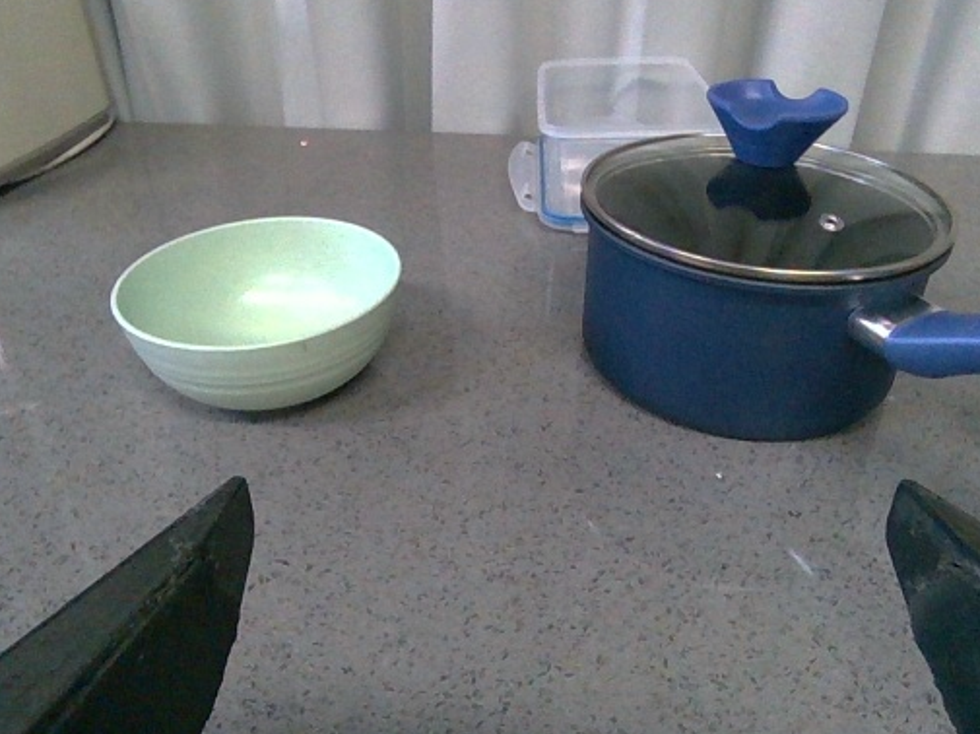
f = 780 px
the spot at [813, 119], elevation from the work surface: 13.2 cm
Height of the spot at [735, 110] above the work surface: 13.0 cm
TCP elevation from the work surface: 15.2 cm
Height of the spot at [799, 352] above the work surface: 5.2 cm
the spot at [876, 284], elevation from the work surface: 8.3 cm
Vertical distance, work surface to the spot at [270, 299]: 1.9 cm
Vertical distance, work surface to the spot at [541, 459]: 0.0 cm
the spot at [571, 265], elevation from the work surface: 0.0 cm
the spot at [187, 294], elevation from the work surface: 3.4 cm
